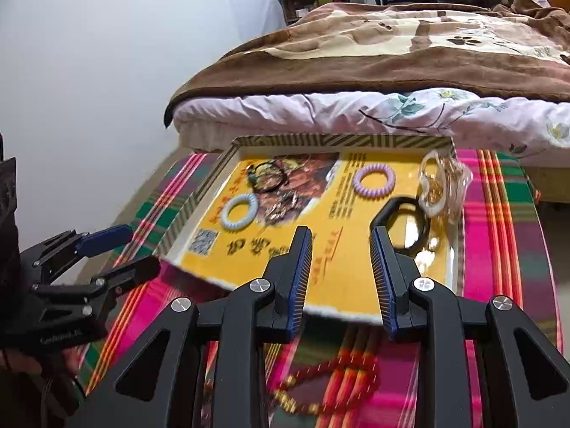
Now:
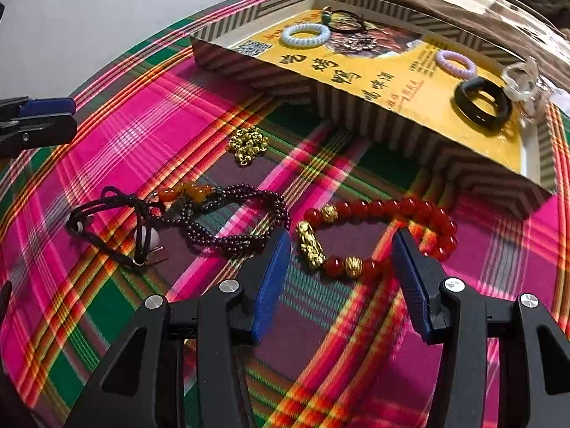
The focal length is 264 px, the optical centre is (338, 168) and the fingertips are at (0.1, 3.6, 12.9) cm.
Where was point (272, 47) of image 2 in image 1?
[218, 236]
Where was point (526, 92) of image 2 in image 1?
[435, 206]
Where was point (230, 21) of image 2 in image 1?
[178, 220]
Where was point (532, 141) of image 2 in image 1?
[455, 245]
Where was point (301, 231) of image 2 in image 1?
[277, 397]
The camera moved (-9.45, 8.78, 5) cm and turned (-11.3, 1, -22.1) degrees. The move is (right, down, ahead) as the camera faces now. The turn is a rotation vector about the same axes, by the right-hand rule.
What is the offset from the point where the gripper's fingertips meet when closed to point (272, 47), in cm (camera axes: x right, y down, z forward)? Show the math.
Match in image 1: (218, 236)
Lens distortion: too large to triangulate
Depth by eye ≈ 24.8 cm
Right of the camera ≈ -6.9 cm
Down from the camera ≈ -12.5 cm
From the fingertips = (right, down, depth) − fingertips = (-6.9, -12.5, 24.8) − (0.1, 3.6, 12.9) = (-7.0, -16.1, 11.9) cm
Would closing now pinch that exact spot? no
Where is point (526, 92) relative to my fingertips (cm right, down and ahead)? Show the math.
Match in image 1: (435, 206)
Lens distortion: too large to triangulate
Depth by eye ≈ 18.6 cm
Right of the camera ≈ 16.9 cm
Down from the camera ≈ -6.8 cm
From the fingertips = (right, down, depth) − fingertips = (16.9, -6.8, 18.6) − (0.1, 3.6, 12.9) = (16.8, -10.4, 5.7) cm
Would closing now pinch that exact spot? no
